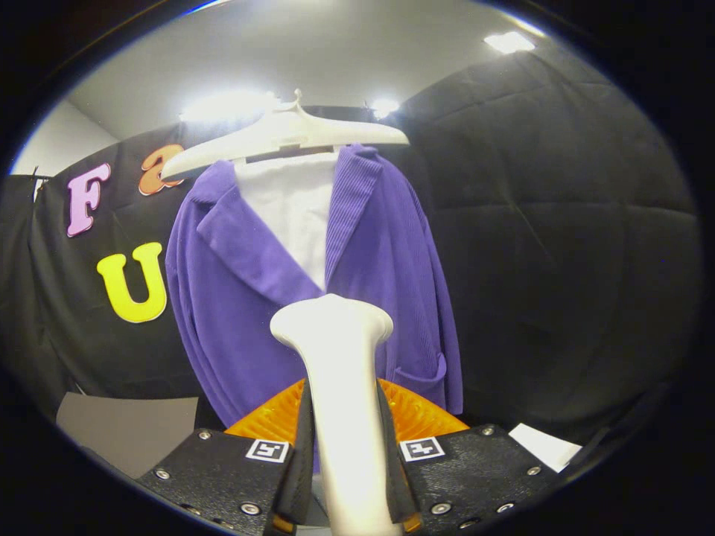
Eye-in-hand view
Of the point at <205, 239> and the white shirt located at <296, 208>, which sits deeper in the scene?
The white shirt located at <296, 208>.
Of the point at <305, 218> and the white garment steamer located at <337, 350>, which sits deeper in the scene?
The point at <305, 218>.
Of the point at <487, 367> and the point at <281, 231>, which sits deeper in the scene?
The point at <487, 367>.
